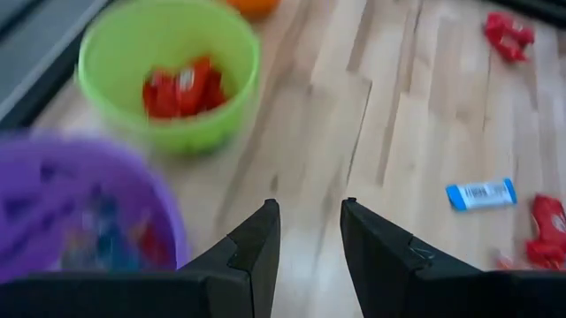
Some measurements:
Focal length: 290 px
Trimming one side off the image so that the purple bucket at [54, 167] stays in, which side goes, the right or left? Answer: right
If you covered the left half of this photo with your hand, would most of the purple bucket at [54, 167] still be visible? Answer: no
